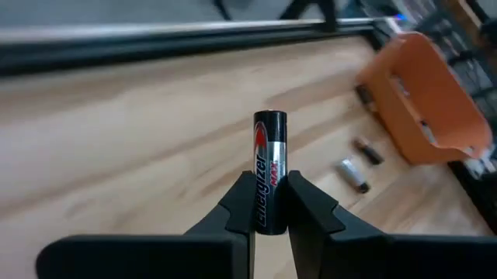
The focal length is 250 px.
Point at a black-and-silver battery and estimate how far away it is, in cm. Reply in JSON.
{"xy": [269, 167], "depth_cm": 9.4}
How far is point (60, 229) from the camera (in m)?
0.163
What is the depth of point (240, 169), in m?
0.245
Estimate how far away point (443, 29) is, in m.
1.203
